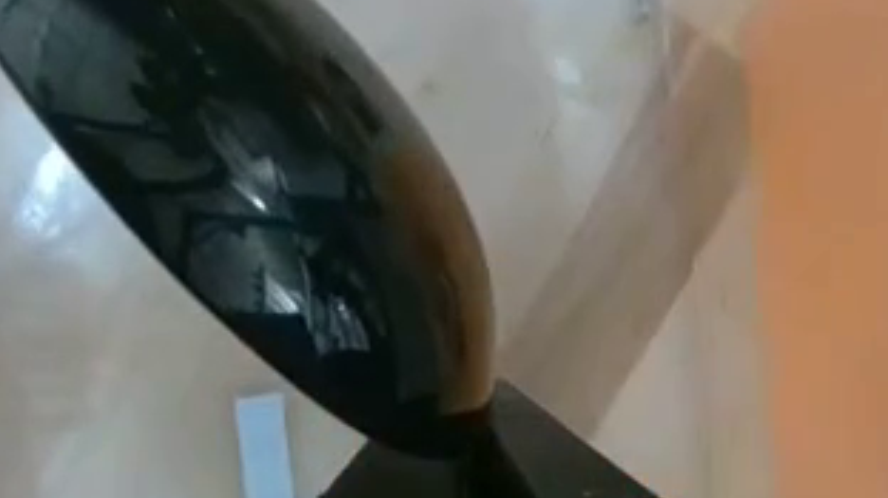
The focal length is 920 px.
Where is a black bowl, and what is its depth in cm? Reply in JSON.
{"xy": [209, 115], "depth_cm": 7.5}
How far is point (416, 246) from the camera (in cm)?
8.3
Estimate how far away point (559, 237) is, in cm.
18.9
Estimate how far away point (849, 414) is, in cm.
20.5
